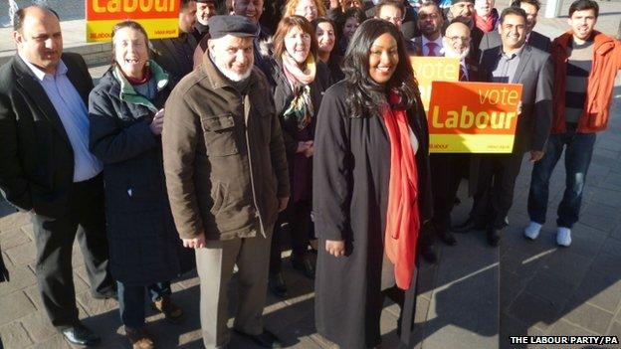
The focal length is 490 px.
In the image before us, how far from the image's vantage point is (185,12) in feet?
12.5

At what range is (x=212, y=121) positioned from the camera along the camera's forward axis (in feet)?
7.84

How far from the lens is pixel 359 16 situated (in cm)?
477

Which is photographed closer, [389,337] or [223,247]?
[223,247]

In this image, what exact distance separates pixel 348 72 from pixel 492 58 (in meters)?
1.97

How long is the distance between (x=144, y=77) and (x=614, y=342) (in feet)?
11.9

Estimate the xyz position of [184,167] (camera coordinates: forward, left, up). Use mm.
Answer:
(2404, 622, 34)

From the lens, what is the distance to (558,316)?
12.2 ft

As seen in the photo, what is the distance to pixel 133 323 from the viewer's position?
3014 mm

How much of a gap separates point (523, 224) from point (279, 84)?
313cm

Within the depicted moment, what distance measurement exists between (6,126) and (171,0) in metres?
1.57

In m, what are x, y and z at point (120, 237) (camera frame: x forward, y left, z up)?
(2.84, 1.11, -0.37)

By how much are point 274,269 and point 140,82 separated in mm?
1750

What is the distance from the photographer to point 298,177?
11.8 feet

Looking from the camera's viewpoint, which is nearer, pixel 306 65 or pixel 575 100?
pixel 306 65

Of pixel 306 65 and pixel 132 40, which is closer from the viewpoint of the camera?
pixel 132 40

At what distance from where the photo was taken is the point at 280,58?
3.41 m

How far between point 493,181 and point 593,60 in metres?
1.29

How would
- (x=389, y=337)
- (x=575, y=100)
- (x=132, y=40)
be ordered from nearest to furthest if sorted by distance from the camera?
1. (x=132, y=40)
2. (x=389, y=337)
3. (x=575, y=100)

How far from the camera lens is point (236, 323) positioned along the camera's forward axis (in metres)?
3.18

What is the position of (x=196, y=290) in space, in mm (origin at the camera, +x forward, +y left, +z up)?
(3711, 869, -888)

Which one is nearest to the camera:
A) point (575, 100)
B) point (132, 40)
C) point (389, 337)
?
point (132, 40)

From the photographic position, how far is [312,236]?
414 cm
